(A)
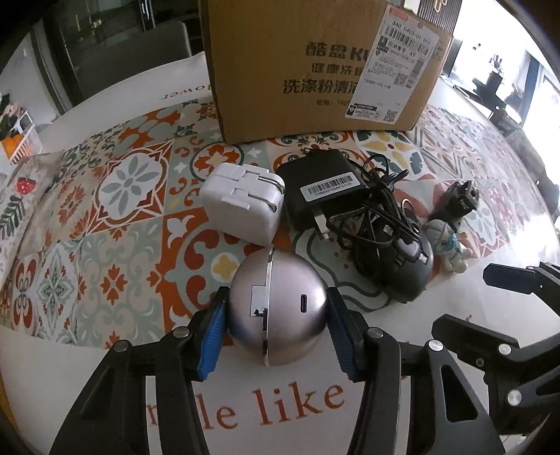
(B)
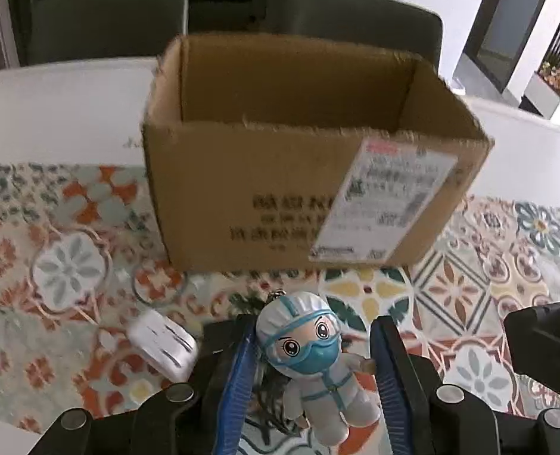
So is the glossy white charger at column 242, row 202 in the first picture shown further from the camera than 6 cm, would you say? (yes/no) Yes.
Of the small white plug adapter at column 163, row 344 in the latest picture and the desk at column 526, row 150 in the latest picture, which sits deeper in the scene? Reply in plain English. The desk is more distant.
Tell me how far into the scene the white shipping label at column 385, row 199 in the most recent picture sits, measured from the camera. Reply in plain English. It's roughly 25.6 cm from the lens.
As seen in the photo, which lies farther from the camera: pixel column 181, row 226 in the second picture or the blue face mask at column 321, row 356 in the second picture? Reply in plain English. Pixel column 181, row 226 in the second picture is further away.
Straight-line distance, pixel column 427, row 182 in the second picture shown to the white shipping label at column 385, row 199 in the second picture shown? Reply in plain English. approx 3.3 cm
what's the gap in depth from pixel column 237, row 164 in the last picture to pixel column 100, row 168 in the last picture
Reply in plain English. 16.8 cm more distance.
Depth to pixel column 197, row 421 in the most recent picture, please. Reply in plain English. Pixel column 197, row 421 in the most recent picture sits about 7.1 cm away.
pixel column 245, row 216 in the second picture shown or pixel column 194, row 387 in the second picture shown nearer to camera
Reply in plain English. Pixel column 194, row 387 in the second picture shown is closer to the camera.
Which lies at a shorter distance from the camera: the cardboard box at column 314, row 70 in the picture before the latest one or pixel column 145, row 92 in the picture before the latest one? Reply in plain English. It looks like the cardboard box at column 314, row 70 in the picture before the latest one is nearer.
